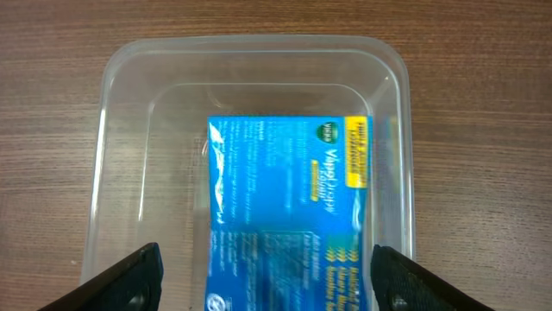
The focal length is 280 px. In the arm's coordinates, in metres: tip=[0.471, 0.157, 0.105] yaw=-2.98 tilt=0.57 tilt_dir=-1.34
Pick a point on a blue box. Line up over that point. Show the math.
Blue box: at (289, 216)
Where the gripper would land: (276, 239)
Offset right in the image ≈ 0.006 m
Offset up in the image ≈ 0.010 m
Image right, in the arm's axes = (cos(yaw), sin(yaw)) = (cos(-2.98), sin(-2.98)) = (-0.987, -0.161)
Image up, in the arm's axes = (-sin(yaw), cos(yaw)) = (0.161, -0.987)
Move = offset right × image right + offset up × image up = 0.006 × (-0.987, -0.161) + 0.010 × (0.161, -0.987) = (-0.004, -0.011) m
Target = tip + move = (0.471, 0.157) + (-0.004, -0.011) = (0.467, 0.146) m
Length of the move = √((-0.004)² + (-0.011)²) = 0.012 m
Lined up before moving (within 0.02 m)? 0.012 < 0.02, so yes
